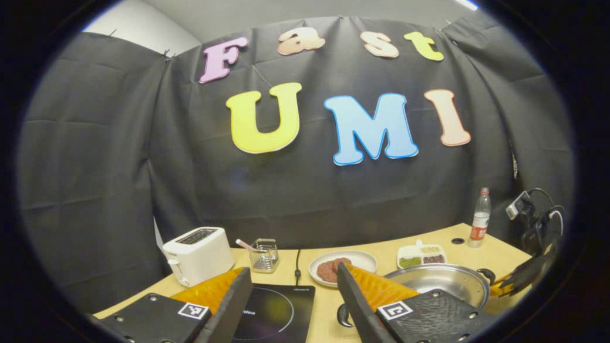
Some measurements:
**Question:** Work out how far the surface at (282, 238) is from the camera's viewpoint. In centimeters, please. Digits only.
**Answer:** 74.8

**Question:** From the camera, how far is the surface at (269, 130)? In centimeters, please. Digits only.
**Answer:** 75.5

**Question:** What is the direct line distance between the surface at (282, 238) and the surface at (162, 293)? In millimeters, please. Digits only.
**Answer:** 554

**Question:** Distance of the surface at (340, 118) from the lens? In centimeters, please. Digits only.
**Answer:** 72.6

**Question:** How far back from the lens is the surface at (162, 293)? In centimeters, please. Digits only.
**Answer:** 32.4

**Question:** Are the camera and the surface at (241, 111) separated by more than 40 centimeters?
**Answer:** Yes

